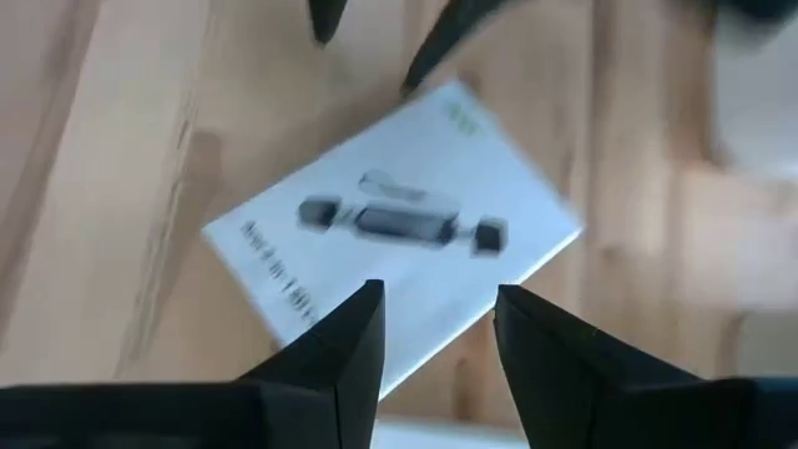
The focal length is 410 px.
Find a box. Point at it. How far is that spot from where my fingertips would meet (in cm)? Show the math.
Where the fingertips would meet: pixel (445, 294), depth ≈ 10.9 cm
Box: pixel (422, 210), depth ≈ 15.6 cm
Forward = object depth - fingertip depth = 15.6 - 10.9 = 4.7 cm
Right of the fingertips ≈ -0.5 cm
Down from the fingertips ≈ -2.4 cm
Total distance = √(forward² + right² + down²) = √(4.7² + (-0.5)² + (-2.4)²) = 5.3 cm
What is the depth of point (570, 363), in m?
0.07
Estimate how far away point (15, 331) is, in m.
0.14
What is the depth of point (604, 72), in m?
0.21
